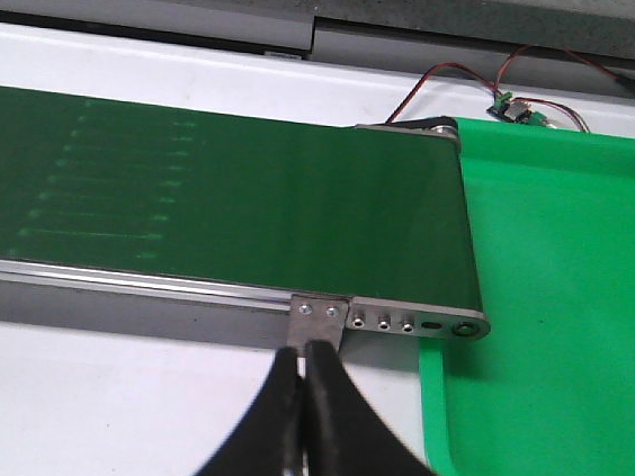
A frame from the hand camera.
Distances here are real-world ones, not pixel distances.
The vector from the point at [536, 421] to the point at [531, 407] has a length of 0.8 centimeters.
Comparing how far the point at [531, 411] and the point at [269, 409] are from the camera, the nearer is the point at [269, 409].
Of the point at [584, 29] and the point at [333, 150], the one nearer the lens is the point at [333, 150].
